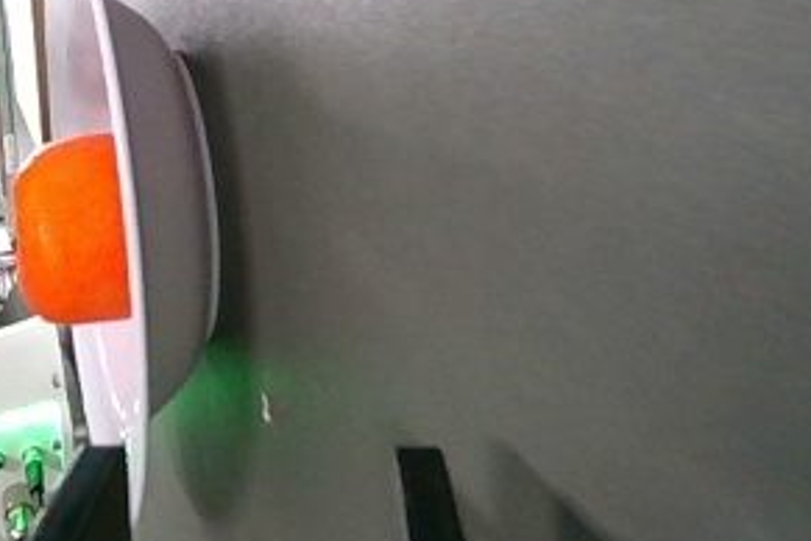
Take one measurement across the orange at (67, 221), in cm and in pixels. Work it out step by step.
True size ≈ 6.0 cm
Edges: (60, 141), (78, 325)
Apparent size = √((78 - 60)² + (325 - 141)²) = 185 px
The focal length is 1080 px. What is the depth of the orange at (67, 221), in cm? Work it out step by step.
Depth = focal length × true size / apparent size = 1080 × 6.0 / 185 = 35.0 cm
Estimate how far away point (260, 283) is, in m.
0.297
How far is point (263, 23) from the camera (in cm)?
27.0
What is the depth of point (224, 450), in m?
0.363
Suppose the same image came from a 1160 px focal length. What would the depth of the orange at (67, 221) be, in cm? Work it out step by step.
Depth = focal length × true size / apparent size = 1160 × 6.0 / 185 = 37.6 cm
